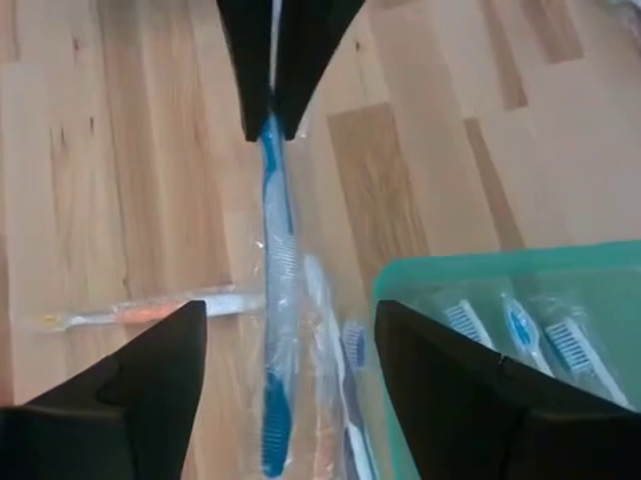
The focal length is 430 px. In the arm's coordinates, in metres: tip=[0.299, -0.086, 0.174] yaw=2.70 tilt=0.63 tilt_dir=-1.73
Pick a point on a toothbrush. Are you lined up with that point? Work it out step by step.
Toothbrush: at (566, 338)
Spot straight below the gripper: (332, 341)
Offset right in the image: about 0.137 m
Offset up in the image: about 0.000 m
Image right, in the arm's axes = (cos(yaw), sin(yaw)) = (cos(2.70), sin(2.70)) = (-0.904, 0.427)
Image up, in the arm's axes = (-sin(yaw), cos(yaw)) = (-0.427, -0.904)
Move = offset right * image right + offset up * image up = 0.137 * (-0.904, 0.427) + 0.000 * (-0.427, -0.904) = (-0.124, 0.058) m
Goal = tip + move = (0.299, -0.086) + (-0.124, 0.058) = (0.175, -0.028) m
Distance to move = sqrt((-0.124)^2 + 0.058^2) = 0.137 m
Lined up (within 0.02 m)? 0.137 >= 0.02, so no
